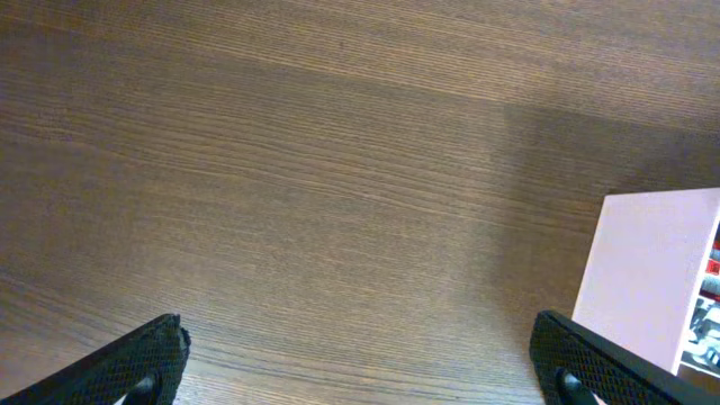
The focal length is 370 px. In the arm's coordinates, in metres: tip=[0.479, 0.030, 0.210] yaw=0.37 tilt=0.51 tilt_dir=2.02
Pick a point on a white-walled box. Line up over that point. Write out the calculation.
White-walled box: at (656, 231)
Where the gripper would land: (370, 256)
Error right in the picture ≈ 0.188 m
Error up in the picture ≈ 0.025 m
Picture right, in the arm's axes = (cos(yaw), sin(yaw)) = (cos(0.37), sin(0.37)) = (0.932, 0.362)
Picture up, in the arm's axes = (-sin(yaw), cos(yaw)) = (-0.362, 0.932)
Move = error right × picture right + error up × picture up = 0.188 × (0.932, 0.362) + 0.025 × (-0.362, 0.932) = (0.166, 0.091) m
Goal = tip + move = (0.479, 0.030) + (0.166, 0.091) = (0.645, 0.121) m
Distance to move = √(0.166² + 0.091²) = 0.189 m
Lined up before the move (within 0.02 m)? 0.189 ≥ 0.02, so no
